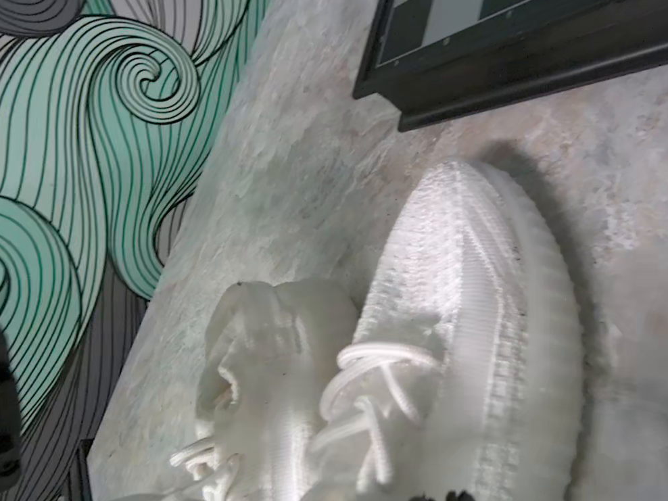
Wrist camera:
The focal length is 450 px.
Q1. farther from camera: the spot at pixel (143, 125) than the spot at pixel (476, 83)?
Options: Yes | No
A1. Yes

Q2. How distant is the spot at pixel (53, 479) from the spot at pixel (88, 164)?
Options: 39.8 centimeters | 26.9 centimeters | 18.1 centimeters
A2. 39.8 centimeters

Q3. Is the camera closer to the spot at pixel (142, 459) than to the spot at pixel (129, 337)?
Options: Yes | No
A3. Yes

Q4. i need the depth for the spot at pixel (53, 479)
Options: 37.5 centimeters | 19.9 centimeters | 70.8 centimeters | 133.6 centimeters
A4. 70.8 centimeters

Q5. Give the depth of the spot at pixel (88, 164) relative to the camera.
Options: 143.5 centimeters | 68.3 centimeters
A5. 68.3 centimeters

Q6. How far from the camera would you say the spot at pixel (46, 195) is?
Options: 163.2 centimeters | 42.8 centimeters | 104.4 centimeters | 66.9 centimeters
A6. 66.9 centimeters

